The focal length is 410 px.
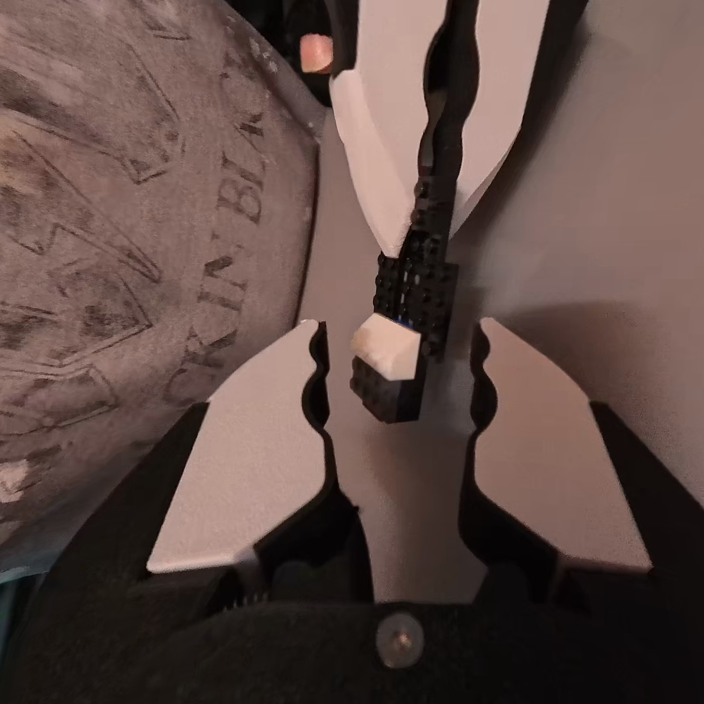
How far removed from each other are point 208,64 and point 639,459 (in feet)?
1.01

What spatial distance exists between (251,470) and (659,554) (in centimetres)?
6.9

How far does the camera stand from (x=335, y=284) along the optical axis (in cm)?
27.5

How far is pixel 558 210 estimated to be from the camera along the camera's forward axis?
5.92 inches

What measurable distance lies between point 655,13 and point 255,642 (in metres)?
0.21

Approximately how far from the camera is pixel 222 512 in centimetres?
7.2

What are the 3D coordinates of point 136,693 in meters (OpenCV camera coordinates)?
(-0.023, 0.037, 0.048)

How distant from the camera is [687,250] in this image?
113 mm

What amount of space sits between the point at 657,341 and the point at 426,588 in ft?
0.44

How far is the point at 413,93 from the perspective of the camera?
0.12 m

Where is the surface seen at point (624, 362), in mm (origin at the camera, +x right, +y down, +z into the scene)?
(88, 3, 123)

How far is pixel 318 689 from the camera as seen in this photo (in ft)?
0.15

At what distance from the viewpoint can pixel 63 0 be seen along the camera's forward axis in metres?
0.22

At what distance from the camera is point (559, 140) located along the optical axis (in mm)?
155

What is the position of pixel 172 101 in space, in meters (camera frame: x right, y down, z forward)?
(-0.099, -0.142, 0.247)

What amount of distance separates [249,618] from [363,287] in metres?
0.21

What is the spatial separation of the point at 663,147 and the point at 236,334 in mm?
235

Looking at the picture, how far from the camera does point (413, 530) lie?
0.604 ft
